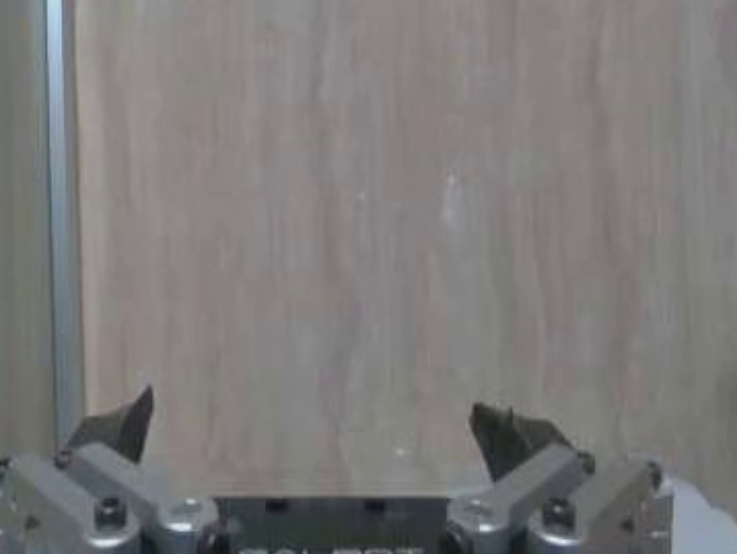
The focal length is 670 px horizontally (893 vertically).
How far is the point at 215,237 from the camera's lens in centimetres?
97.6

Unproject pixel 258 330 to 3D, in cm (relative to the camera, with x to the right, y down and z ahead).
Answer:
(-16.6, 5.8, 98.4)

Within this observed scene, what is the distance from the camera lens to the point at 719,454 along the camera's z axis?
1.07 m

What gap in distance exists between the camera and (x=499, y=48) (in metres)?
1.01

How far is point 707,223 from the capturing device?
3.501 ft

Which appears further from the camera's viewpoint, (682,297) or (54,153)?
(682,297)

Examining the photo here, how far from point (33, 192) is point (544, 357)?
0.76m

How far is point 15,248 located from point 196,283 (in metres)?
0.25

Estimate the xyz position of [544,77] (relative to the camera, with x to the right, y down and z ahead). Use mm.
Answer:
(258, -225, 1024)

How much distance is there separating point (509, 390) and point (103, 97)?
26.96 inches

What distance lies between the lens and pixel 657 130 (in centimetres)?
105.2

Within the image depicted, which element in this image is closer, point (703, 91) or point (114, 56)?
point (114, 56)

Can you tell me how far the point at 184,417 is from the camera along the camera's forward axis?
97.5 centimetres

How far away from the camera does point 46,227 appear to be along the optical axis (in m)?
0.90

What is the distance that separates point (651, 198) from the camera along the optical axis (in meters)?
1.05

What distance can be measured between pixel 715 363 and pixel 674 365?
6.2cm

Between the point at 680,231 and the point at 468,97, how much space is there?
0.35 metres

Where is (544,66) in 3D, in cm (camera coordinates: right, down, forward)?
(25.8, -23.7, 102.3)

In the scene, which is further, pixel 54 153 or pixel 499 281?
pixel 499 281

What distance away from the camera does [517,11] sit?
3.320 ft

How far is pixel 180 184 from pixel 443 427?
473 millimetres
